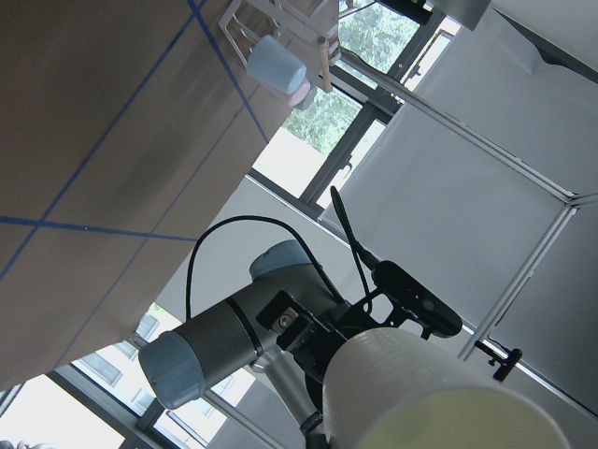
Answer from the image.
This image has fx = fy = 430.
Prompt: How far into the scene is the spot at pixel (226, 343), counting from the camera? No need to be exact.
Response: 18 inches

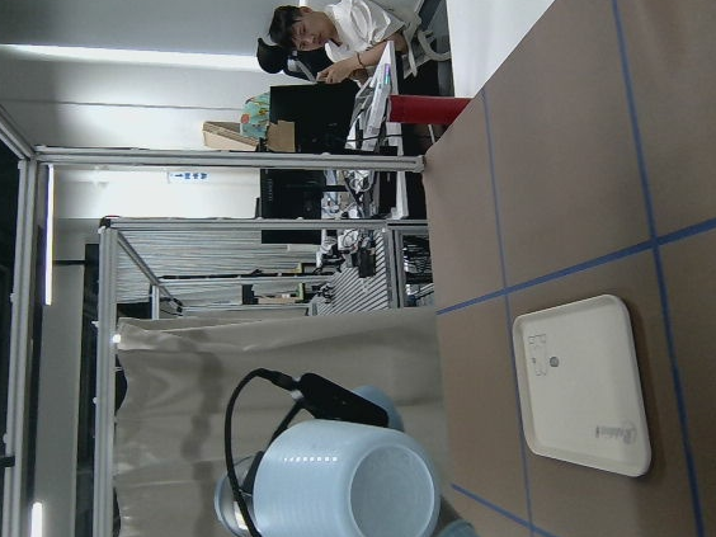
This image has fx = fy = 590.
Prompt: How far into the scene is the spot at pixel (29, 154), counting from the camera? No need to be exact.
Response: 51 inches

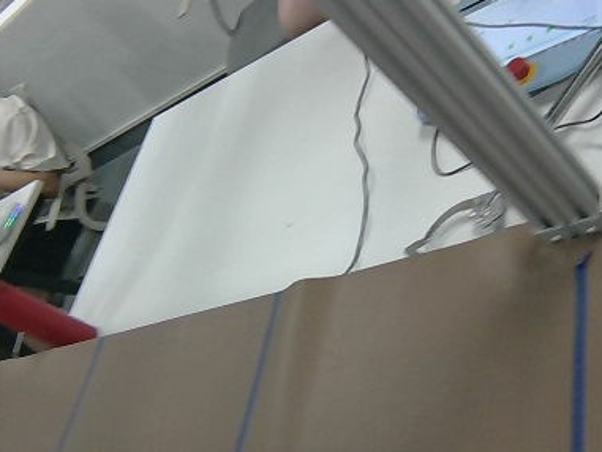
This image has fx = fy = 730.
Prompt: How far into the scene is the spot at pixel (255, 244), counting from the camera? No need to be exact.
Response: 48 inches

